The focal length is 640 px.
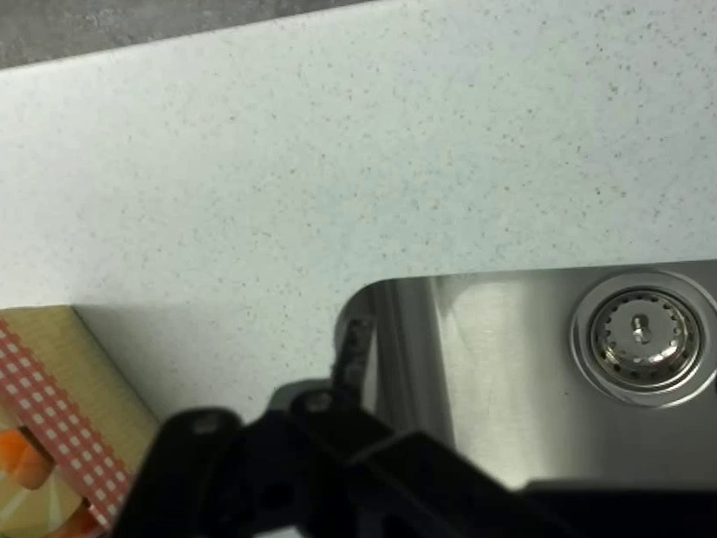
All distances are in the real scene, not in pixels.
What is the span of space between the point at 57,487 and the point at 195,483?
30.2 centimetres

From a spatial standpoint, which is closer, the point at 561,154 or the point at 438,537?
the point at 438,537

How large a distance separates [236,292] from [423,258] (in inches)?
4.94

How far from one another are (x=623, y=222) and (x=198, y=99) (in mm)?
250

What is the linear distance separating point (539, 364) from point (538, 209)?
0.108 metres

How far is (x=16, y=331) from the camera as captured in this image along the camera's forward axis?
1.296ft

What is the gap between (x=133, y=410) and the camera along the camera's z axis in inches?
17.40

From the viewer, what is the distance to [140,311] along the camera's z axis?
17.29 inches

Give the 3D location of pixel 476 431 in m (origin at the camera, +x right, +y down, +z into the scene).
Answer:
(0.077, 0.106, 0.410)

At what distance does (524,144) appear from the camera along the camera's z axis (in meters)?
0.324

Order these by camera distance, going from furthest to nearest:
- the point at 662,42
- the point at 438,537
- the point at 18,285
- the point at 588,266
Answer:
the point at 18,285 > the point at 588,266 > the point at 662,42 > the point at 438,537

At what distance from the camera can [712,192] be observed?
0.980 feet

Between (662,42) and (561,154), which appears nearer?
(662,42)

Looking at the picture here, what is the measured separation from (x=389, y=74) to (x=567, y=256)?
136mm

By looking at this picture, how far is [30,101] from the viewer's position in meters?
0.419

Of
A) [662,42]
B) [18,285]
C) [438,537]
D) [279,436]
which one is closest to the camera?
[438,537]

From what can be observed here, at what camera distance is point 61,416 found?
14.83 inches

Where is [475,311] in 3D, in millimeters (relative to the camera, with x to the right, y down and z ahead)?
(72, 26, 385)

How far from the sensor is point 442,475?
0.293 ft

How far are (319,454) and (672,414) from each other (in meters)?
0.341

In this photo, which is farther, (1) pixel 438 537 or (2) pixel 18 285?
(2) pixel 18 285

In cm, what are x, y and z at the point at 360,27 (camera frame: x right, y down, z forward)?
(0.1, -12.8, 33.6)

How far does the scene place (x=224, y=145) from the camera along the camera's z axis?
0.383m
